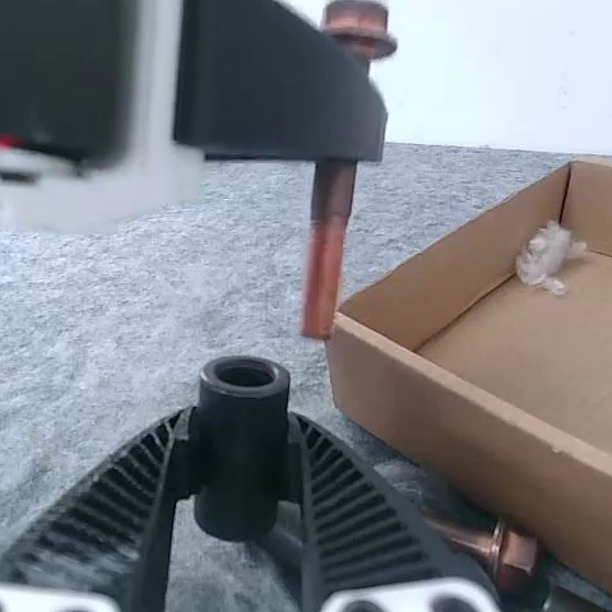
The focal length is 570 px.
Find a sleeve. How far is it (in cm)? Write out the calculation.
Position in the image: (242, 459)
Edge pixels: (238, 541), (242, 356)
Span in pixels = √((242 − 238)² + (541 − 356)²) = 185 px
Actual span ≈ 3.8 cm
Depth = focal length × actual span ÷ span in pixels = 570 × 3.8 ÷ 185 = 11.7 cm
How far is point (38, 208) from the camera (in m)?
0.068
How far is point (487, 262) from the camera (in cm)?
23.3
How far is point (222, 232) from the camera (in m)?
0.367
